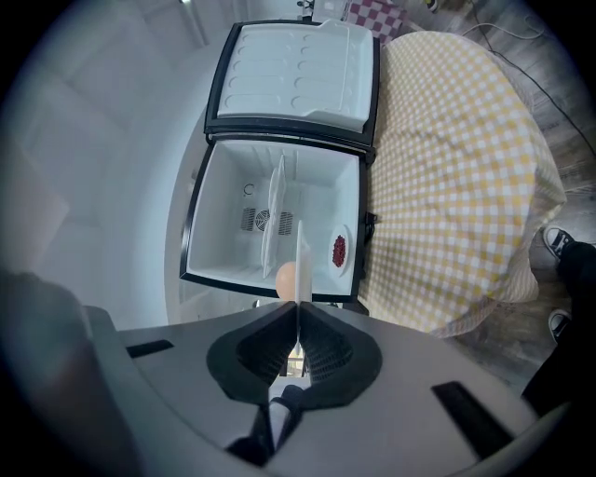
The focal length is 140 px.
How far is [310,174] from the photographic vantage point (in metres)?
0.475

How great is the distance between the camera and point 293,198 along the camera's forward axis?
54.4cm

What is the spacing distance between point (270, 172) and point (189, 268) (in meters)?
0.404

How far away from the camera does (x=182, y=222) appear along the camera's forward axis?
4.017 ft

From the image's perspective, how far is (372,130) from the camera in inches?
11.47

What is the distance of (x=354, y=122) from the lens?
0.273 metres

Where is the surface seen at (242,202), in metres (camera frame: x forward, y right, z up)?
(0.530, -0.225, 0.133)

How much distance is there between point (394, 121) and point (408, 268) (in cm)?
33.6

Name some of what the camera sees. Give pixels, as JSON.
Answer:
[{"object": "plate", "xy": [300, 265]}]

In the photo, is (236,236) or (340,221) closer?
(340,221)

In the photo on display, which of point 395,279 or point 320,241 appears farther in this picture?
point 320,241

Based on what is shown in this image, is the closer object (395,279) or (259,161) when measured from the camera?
(395,279)

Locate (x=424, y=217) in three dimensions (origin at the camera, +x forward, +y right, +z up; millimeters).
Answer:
(191, 210, 31)

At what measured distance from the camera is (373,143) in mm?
332

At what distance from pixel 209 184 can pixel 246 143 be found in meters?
0.155

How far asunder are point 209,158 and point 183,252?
262 mm

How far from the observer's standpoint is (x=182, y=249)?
0.990ft

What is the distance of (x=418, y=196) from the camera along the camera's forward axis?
20.2 centimetres
